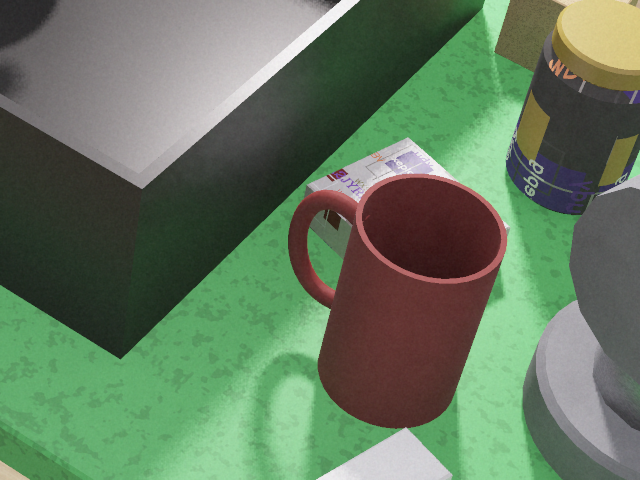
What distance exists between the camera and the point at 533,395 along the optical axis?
819mm

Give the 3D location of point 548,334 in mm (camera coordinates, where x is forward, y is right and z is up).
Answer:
(833, 117, -49)

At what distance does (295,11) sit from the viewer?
1.04 m

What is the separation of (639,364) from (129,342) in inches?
9.96

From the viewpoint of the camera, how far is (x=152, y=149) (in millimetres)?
927

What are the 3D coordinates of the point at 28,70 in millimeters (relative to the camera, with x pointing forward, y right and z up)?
(957, -172, 100)

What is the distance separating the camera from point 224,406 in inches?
31.83

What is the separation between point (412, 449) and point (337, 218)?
0.18m

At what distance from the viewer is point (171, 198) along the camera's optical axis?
77.1 cm

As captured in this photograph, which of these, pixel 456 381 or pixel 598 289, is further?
pixel 456 381

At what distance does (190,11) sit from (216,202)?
0.23 metres

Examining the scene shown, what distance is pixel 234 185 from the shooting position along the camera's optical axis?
0.84 m

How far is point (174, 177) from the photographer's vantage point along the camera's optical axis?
761 millimetres

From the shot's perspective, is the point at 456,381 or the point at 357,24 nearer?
the point at 456,381

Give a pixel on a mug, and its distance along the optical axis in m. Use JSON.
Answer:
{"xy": [396, 312], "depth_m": 0.759}

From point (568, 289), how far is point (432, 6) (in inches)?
7.79

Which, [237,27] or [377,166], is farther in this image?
[237,27]

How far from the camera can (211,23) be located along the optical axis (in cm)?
101.7
